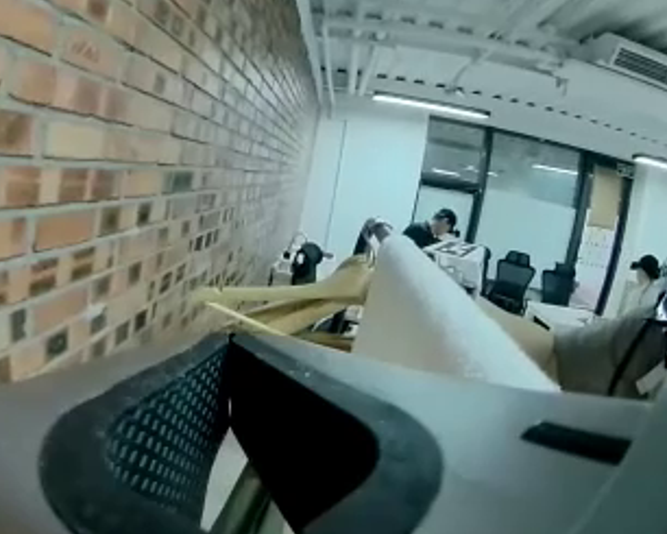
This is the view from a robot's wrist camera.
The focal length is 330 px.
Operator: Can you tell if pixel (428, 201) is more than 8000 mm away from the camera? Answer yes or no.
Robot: no
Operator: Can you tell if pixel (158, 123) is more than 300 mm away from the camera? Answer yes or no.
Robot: yes
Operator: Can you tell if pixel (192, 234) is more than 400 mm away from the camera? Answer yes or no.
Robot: yes
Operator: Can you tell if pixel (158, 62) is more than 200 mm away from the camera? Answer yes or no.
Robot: yes
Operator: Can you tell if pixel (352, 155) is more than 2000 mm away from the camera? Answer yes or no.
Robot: yes
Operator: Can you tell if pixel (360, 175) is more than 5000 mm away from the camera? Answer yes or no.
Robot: no
